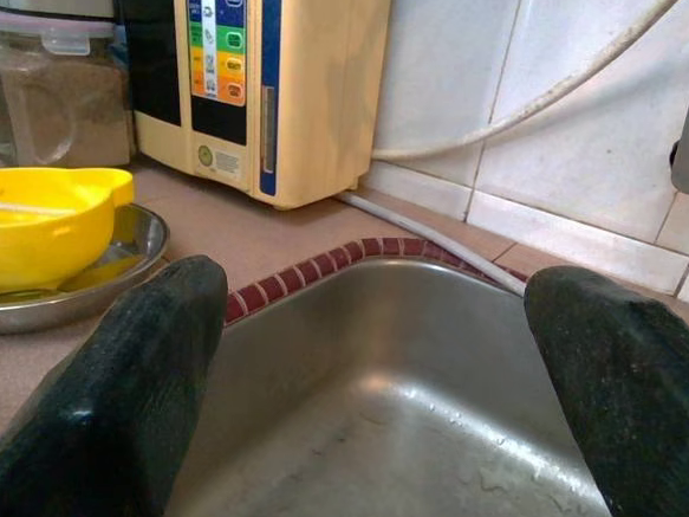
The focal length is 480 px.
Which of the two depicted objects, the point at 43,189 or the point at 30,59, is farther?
the point at 30,59

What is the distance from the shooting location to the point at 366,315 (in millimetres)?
410

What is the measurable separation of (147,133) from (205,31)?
0.442 feet

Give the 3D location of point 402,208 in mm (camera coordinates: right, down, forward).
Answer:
(58, -50, 483)

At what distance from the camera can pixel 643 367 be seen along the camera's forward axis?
67 mm

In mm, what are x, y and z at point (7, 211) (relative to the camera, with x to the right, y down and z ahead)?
(-210, -29, 291)

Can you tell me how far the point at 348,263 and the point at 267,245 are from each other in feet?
0.22

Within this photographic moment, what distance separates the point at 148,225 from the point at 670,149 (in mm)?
382

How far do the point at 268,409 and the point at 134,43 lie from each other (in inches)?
14.01

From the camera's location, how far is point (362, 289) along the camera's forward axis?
15.69 inches

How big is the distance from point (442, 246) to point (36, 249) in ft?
0.97

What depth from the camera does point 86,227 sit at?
0.27 meters

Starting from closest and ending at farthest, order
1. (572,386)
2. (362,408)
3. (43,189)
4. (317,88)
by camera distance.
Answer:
(572,386) → (43,189) → (317,88) → (362,408)

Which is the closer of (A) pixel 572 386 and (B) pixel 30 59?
(A) pixel 572 386

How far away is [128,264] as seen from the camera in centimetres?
29.8

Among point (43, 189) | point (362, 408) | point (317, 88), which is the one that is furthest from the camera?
point (362, 408)

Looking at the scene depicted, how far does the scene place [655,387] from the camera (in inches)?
2.54

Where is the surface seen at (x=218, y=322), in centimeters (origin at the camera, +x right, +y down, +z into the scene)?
(-2.5, 1.3, 9.3)

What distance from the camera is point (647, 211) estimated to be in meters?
0.37

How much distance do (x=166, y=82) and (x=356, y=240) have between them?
8.88 inches

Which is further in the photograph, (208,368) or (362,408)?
(362,408)

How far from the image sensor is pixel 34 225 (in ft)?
0.81

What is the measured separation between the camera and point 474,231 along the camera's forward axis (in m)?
0.45
